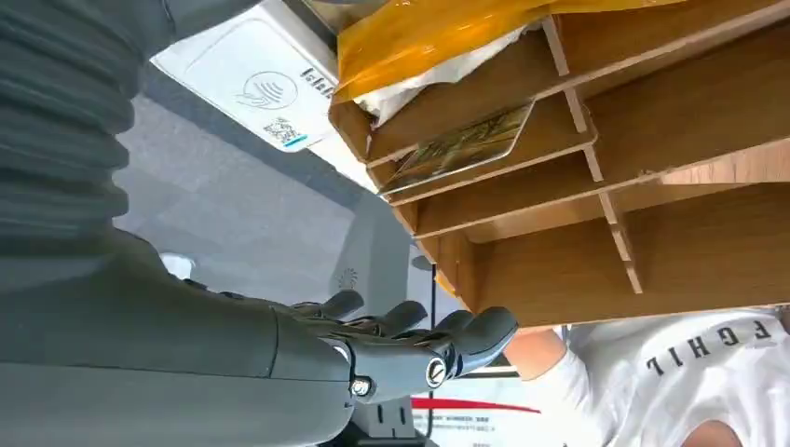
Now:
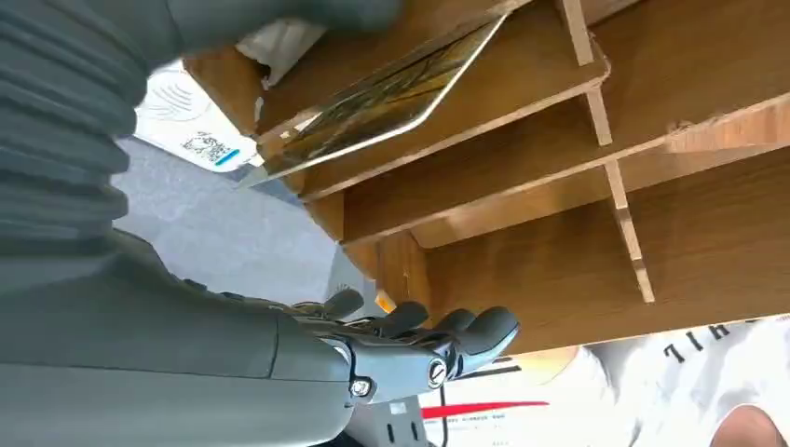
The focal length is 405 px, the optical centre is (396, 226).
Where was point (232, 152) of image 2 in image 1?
[301, 137]
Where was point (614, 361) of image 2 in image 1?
[599, 368]
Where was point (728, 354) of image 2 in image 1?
[705, 372]
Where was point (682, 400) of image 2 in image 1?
[657, 410]
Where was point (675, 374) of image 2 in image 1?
[654, 386]
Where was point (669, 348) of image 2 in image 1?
[651, 361]
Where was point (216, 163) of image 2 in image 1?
[285, 144]
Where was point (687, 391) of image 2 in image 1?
[663, 402]
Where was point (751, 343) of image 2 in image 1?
[728, 365]
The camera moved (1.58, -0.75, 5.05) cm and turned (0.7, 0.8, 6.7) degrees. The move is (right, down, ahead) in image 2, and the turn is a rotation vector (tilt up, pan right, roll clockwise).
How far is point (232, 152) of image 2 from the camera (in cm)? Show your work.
Same point in image 1: (301, 137)
Lens distortion: small
With the camera's turn undone = (301, 137) rotated by (-0.7, -0.8, -6.7) degrees = (286, 154)
Shift in x = 286 - 232 = 54 px
Pixels from centre = 286 - 396 = -110 px
Depth = (focal length * move right - pixels from centre * move ahead) / shift = (405 * 1.58 - (-110) * 5.05) / 54 = (639.9 - (-555.5)) / 54 = 1195.4 / 54 = 22.1 cm
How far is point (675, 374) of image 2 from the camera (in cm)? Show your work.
Same point in image 1: (654, 386)
Lens distortion: small
With the camera's turn undone = (654, 386) rotated by (-0.7, -0.8, -6.7) degrees = (664, 359)
Shift in y = 359 - 374 = -15 px
Pixels from centre = 359 - 226 = 133 px
Depth = (focal length * move down - pixels from centre * move ahead) / shift = (405 * (-0.75) - 133 * 5.05) / (-15) = (-303.75 - 671.65) / (-15) = -975.4 / (-15) = 65.0 cm
